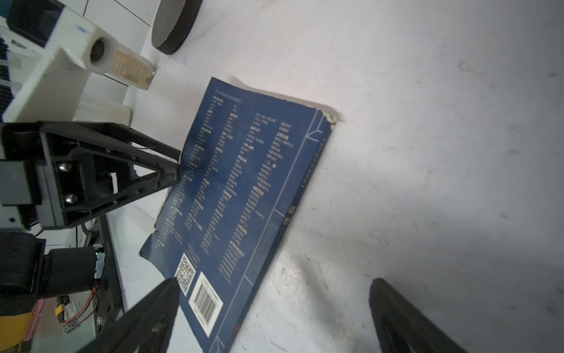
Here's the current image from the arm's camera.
> I want to know the distance between the gripper fingertips and the blue book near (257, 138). [inches]
3.7
> how far do the fingers have to go forward to get to the barcode near (206, 304)
[inches]
1.3
> What's the horizontal offset of the barcode near (206, 304) from the tool tip in this view, in inches?
2.1 to the left
> From the end effector's own viewpoint, up or down to point at the barcode near (206, 304)?
down
